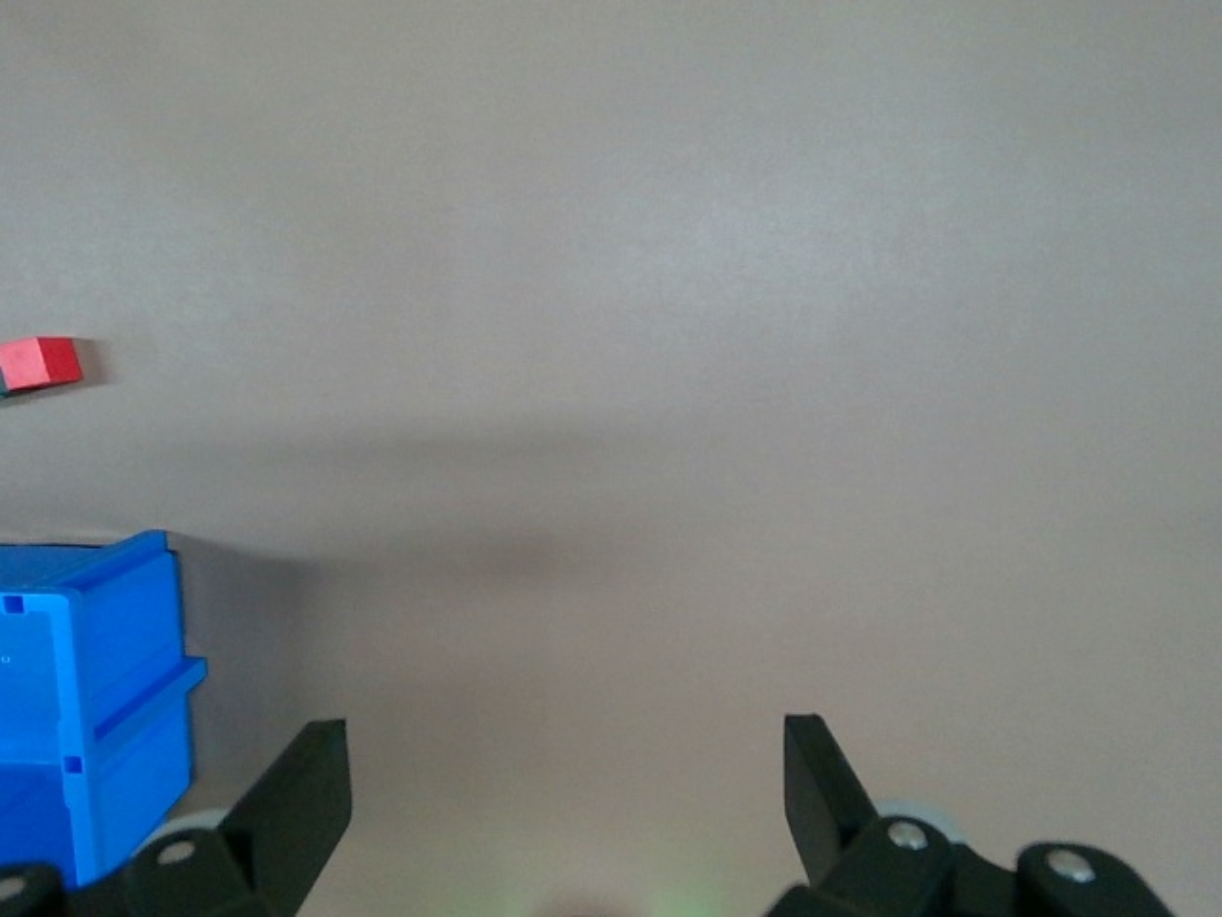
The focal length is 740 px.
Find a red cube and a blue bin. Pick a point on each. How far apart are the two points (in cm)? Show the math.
Red cube: pixel (31, 362), depth ~ 57.3 cm
Blue bin: pixel (100, 677), depth ~ 52.9 cm
Offset in the image plane ~ 24.9 cm
Depth offset = 57.3 - 52.9 = 4.4 cm
Distance = sqrt(offset in the image plane**2 + depth offset**2) = sqrt(24.9**2 + 4.4**2) = 25.3 cm
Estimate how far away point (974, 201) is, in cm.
55.9
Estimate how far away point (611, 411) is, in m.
0.598
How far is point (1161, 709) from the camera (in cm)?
62.9
